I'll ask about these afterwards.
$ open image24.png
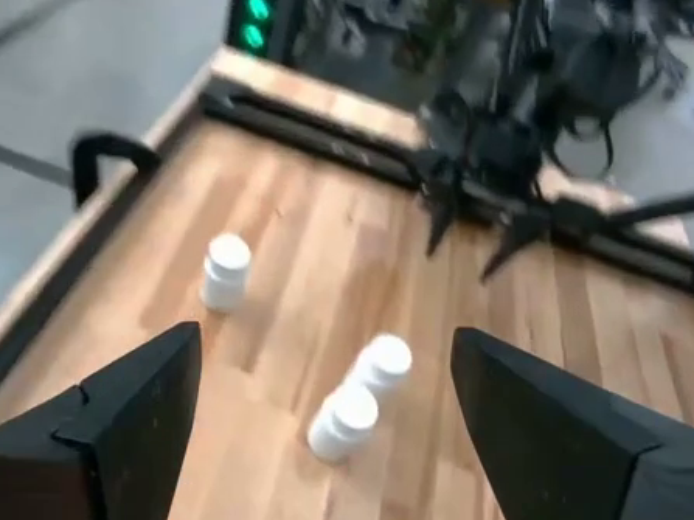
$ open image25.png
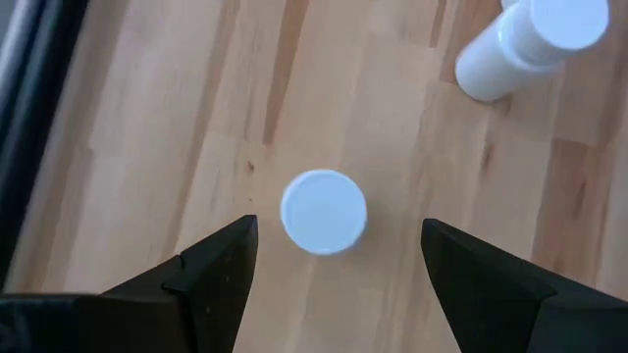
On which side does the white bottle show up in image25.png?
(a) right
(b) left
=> a
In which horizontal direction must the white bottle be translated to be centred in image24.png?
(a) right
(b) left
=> a
